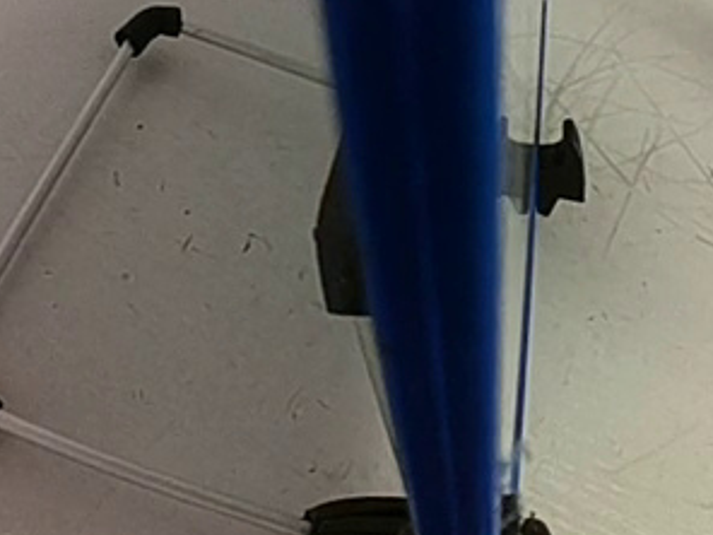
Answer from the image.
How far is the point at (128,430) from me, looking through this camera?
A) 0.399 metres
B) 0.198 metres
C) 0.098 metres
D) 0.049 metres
B)
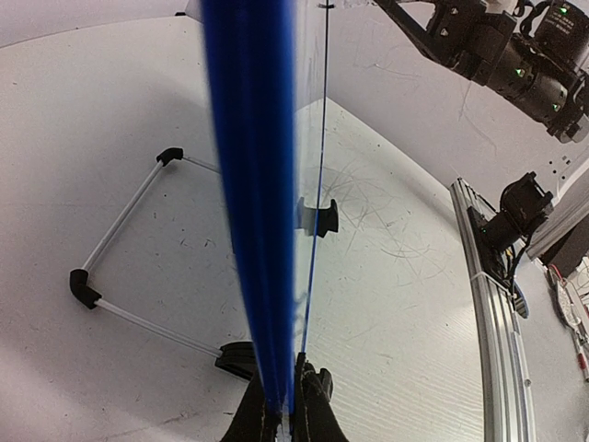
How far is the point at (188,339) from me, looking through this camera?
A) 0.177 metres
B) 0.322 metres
A)
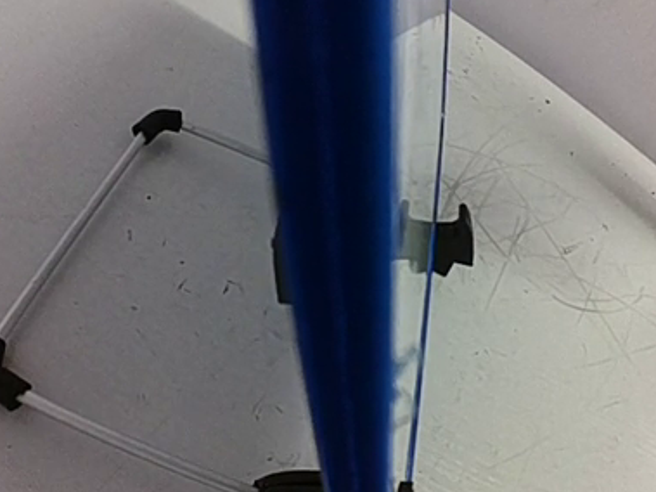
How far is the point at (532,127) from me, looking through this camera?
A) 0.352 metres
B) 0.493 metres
B)
